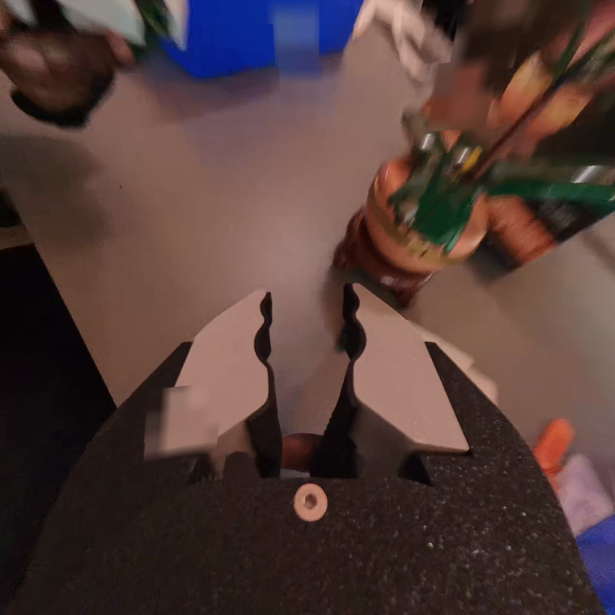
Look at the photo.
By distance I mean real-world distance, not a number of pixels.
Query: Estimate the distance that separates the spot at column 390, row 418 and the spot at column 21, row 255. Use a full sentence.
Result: Between the spot at column 390, row 418 and the spot at column 21, row 255, the distance is 35.2 cm.
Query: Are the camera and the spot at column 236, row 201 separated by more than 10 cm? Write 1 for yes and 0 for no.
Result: 1
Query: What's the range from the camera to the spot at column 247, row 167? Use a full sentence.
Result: Relative to the camera, the spot at column 247, row 167 sits at a depth of 23.5 cm.
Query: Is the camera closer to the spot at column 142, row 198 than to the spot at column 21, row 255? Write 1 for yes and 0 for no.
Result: 1
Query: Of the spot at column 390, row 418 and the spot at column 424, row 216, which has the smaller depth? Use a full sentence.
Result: Comparing the spot at column 390, row 418 with the spot at column 424, row 216, the nearer to the camera is the spot at column 390, row 418.
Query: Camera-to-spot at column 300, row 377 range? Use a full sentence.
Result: The z-distance from the camera to the spot at column 300, row 377 is 16.8 cm.
